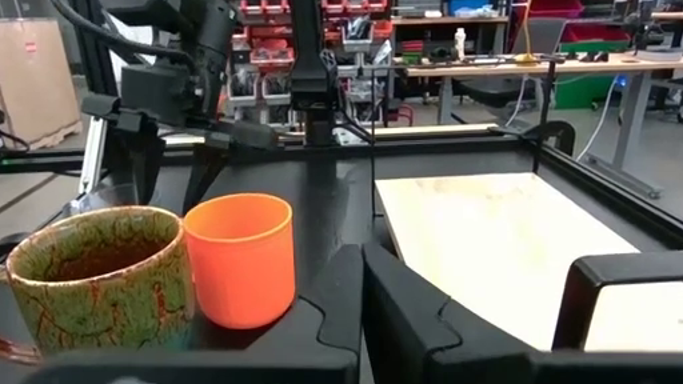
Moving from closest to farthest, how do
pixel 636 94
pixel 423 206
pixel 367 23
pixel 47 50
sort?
pixel 423 206 < pixel 367 23 < pixel 636 94 < pixel 47 50

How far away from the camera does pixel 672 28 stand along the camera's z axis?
354.5 centimetres

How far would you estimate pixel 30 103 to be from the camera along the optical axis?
355.9cm

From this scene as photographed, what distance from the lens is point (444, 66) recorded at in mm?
2413

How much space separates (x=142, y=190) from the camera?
40.9 cm

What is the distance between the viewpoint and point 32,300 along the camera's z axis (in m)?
0.219

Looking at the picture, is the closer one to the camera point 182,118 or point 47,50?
point 182,118

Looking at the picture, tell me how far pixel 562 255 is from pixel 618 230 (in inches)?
7.20

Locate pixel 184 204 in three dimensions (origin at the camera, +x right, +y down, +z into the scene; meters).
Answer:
(-0.152, 0.012, 0.410)

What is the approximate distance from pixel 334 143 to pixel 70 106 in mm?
4293

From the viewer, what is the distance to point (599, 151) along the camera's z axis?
128.20 inches

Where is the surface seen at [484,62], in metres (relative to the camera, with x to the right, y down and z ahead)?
(0.828, -0.756, 2.546)

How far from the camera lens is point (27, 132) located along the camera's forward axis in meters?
3.525

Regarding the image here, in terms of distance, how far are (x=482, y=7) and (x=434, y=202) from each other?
4143 mm

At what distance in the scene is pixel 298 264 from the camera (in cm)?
44.0

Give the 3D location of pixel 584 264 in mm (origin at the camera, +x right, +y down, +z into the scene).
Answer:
(61, 18, 112)

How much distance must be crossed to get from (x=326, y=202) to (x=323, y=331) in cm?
52.4

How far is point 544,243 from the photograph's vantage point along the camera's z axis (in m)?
0.391

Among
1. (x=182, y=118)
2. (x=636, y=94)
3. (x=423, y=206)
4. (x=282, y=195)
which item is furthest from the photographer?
(x=636, y=94)

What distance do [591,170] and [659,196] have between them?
98.68 inches

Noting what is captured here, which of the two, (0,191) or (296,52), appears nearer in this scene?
(296,52)

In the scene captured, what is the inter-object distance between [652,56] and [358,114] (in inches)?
66.61
